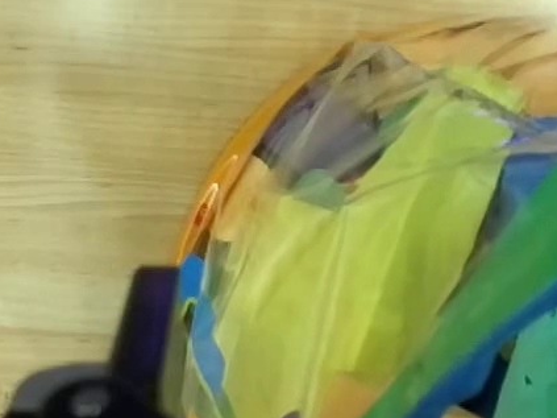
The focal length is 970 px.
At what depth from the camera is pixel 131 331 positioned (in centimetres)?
13.4

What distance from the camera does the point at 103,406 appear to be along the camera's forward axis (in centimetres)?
11.2

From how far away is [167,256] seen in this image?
16.87 inches

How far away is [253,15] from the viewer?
41.7 centimetres

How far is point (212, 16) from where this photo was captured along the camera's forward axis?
1.362 feet

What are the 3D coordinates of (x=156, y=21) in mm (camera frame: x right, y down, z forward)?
(-52, -80, 413)

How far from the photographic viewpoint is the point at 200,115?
0.42m

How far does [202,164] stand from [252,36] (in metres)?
0.06

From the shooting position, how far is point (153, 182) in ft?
1.39

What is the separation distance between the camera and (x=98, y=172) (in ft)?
1.38

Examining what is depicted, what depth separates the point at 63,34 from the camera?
409 mm

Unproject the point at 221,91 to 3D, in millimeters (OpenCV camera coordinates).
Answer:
(-25, -51, 420)

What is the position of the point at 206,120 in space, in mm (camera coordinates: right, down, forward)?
(-32, -39, 422)
